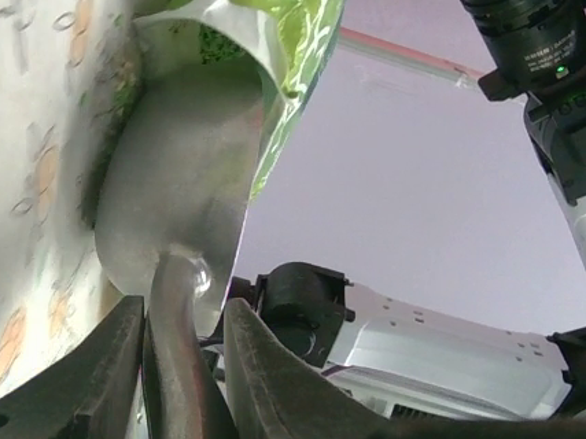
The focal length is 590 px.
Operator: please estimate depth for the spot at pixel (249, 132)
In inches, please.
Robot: about 6.4 inches
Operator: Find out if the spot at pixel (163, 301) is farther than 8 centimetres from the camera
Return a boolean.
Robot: true
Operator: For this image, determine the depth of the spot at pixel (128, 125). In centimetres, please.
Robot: about 18.0 centimetres
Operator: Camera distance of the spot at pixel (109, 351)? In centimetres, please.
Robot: about 9.8 centimetres
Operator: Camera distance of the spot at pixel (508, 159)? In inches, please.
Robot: about 31.7 inches
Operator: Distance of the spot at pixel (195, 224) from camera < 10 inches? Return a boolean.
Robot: true
